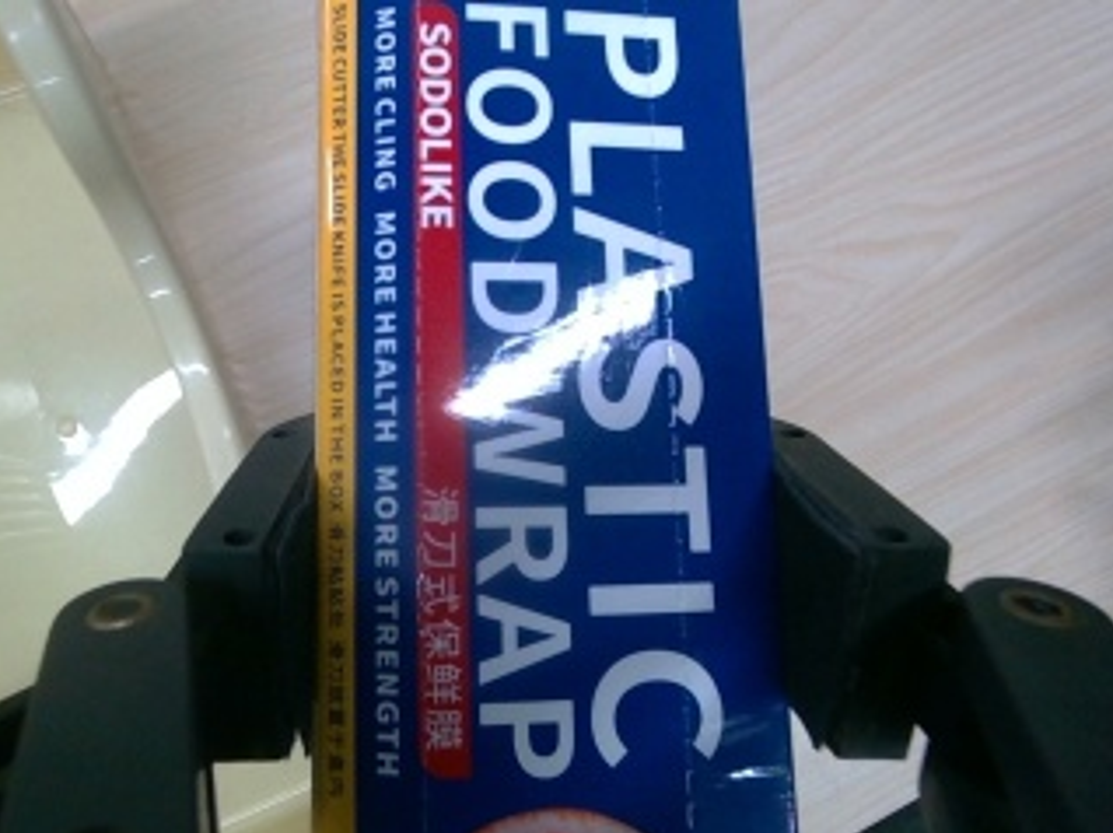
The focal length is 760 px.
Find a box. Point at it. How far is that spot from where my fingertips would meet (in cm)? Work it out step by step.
Where the fingertips would meet: pixel (527, 463), depth ≈ 11.2 cm
Box: pixel (554, 701), depth ≈ 8.2 cm
Ahead = object depth - fingertip depth = 8.2 - 11.2 = -3.0 cm
Right of the fingertips ≈ 0.0 cm
Down from the fingertips ≈ 2.4 cm
Straight-line distance = √(ahead² + right² + down²) = √((-3.0)² + 0.0² + 2.4²) = 3.8 cm
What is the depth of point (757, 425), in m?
0.090
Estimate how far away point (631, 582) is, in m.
0.085
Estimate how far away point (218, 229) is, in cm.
32.4
